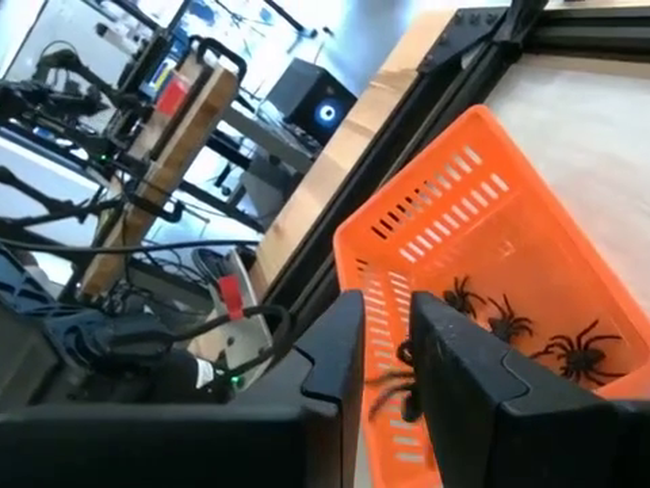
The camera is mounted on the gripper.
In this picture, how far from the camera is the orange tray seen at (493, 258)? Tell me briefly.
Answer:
The orange tray seen at (493, 258) sits about 234 mm away.
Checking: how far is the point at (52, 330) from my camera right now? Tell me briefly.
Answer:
It's about 300 mm away.
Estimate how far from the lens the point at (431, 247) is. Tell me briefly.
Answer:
268 mm or so.
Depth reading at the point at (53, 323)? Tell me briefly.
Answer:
Around 304 mm.
